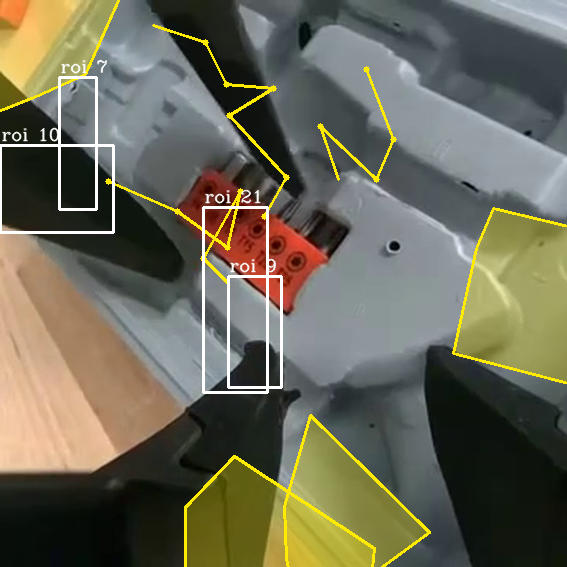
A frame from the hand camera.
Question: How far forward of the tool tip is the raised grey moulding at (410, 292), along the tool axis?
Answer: ~1.2 cm.

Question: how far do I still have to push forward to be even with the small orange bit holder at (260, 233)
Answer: ~3.7 cm.

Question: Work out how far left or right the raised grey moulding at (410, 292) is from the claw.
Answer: Right 1.1 cm.

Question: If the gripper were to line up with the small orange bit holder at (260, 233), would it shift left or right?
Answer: Left.

